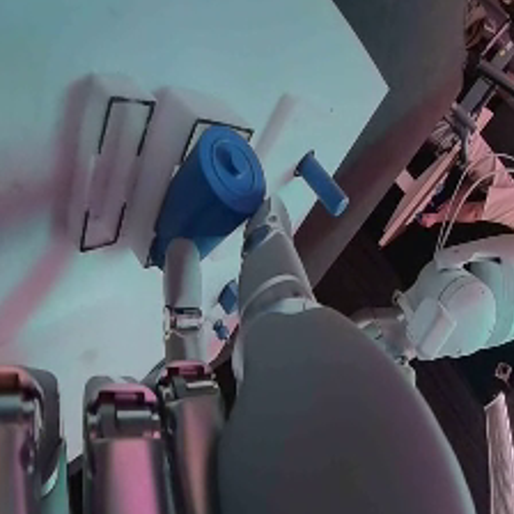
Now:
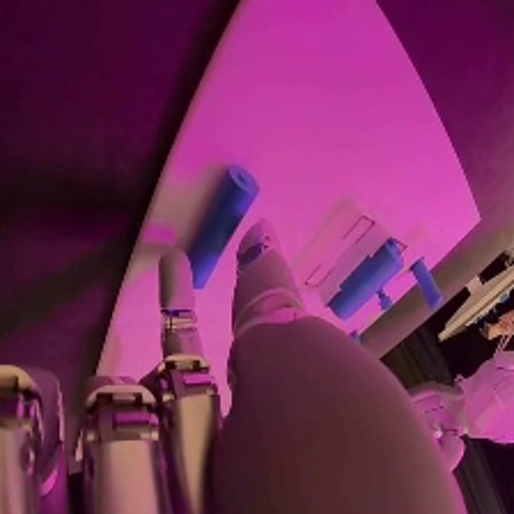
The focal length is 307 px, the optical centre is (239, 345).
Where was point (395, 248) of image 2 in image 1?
[225, 146]
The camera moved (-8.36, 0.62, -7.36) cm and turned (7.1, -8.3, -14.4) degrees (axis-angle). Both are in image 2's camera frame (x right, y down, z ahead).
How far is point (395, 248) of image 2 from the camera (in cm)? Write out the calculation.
In image 1: (225, 146)
Lens distortion: too large to triangulate
Depth by eye: about 19.6 cm
